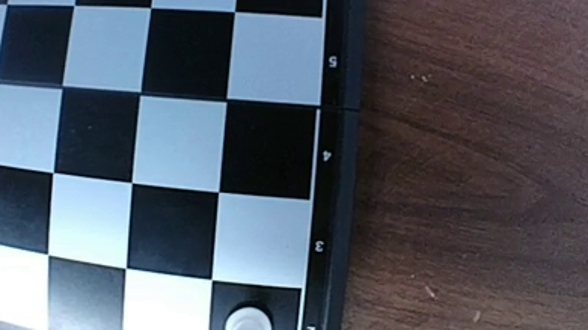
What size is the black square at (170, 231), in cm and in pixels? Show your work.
Real size ≈ 3.0 cm
Endpoints: (130, 227), (213, 236)
Size in pixels = √((213 − 130)² + (236 − 227)²) = 83 px
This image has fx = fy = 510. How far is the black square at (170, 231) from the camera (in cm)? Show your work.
Distance = focal length × real size ÷ size in pixels = 510 × 3.0 ÷ 83 = 18.4 cm
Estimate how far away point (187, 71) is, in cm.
18.2
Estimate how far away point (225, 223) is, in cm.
17.4
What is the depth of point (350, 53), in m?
0.18
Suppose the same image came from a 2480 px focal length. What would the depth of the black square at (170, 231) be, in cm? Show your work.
Distance = focal length × real size ÷ size in pixels = 2480 × 3.0 ÷ 83 = 89.6 cm
